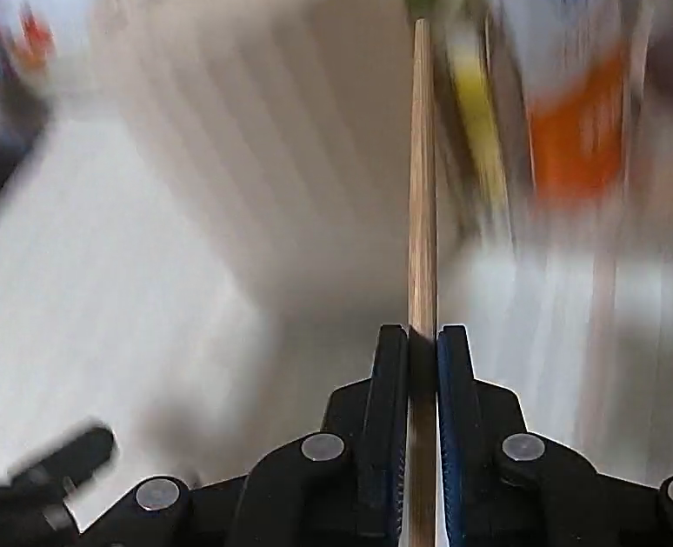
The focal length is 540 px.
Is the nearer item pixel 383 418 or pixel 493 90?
pixel 383 418

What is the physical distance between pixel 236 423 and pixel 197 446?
0.099ft

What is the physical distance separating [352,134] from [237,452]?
19.2 centimetres

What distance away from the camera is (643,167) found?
0.257 metres

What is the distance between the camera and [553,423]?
252mm

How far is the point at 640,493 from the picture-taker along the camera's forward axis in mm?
67

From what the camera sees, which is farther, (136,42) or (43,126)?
(43,126)

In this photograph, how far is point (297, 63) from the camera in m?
0.207

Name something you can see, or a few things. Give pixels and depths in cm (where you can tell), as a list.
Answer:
- holder [251, 101]: 21.5 cm
- slim wooden chopstick [423, 170]

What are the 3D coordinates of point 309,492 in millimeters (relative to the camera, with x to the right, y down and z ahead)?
(-5, 32, 75)

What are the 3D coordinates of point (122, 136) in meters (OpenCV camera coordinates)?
(-0.236, -0.139, 0.538)

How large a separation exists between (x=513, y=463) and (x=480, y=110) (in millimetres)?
232

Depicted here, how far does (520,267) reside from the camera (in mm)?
304

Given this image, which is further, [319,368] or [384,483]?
[319,368]

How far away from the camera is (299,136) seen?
0.233 metres

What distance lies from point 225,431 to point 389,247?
0.488ft

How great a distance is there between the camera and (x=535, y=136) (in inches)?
10.78

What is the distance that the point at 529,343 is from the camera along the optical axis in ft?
0.912
